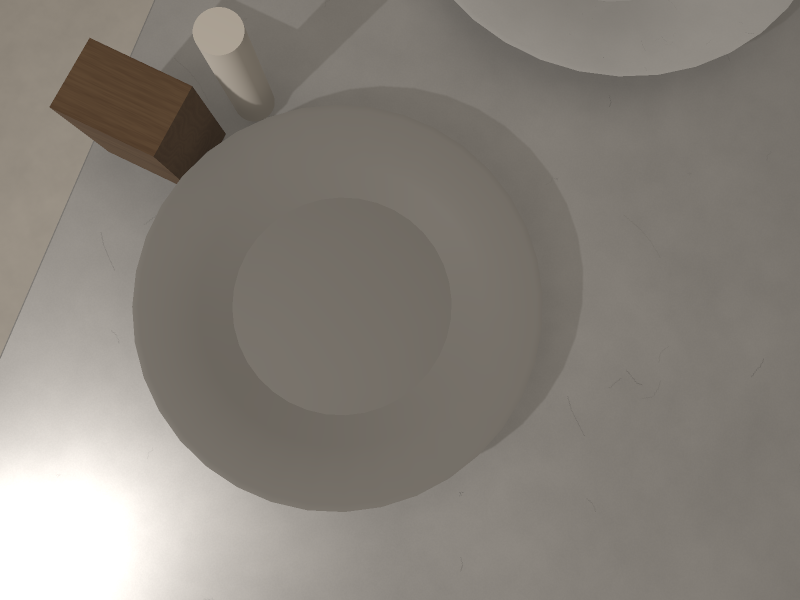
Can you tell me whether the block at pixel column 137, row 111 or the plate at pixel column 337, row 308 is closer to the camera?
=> the block
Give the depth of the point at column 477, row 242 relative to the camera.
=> 29.5 centimeters
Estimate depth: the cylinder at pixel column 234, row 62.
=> 25.2 centimeters
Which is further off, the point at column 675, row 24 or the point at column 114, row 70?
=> the point at column 675, row 24
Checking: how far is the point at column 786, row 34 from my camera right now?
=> 32.7 centimeters
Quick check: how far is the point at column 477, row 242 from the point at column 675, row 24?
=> 17.2 centimeters
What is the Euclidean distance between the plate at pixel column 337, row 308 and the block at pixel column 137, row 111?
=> 13.4 centimeters
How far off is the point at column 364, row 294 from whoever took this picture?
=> 29.9 centimeters
